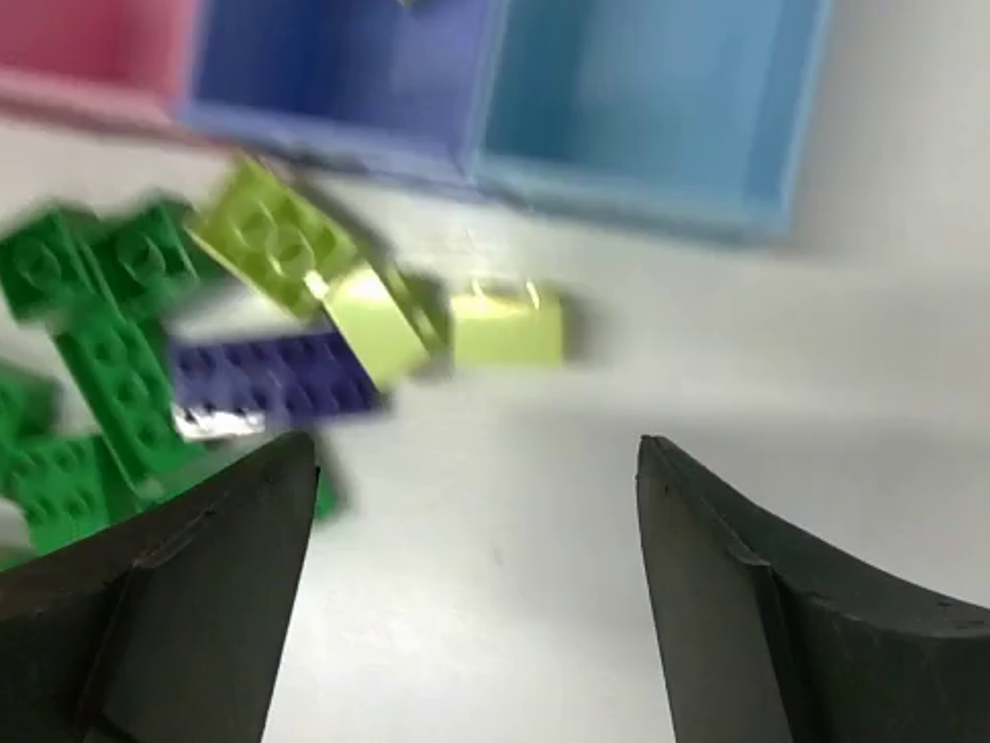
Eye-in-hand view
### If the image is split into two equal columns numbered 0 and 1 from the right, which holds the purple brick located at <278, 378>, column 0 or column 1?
column 1

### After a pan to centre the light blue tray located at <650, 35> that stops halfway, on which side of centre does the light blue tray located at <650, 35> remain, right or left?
right

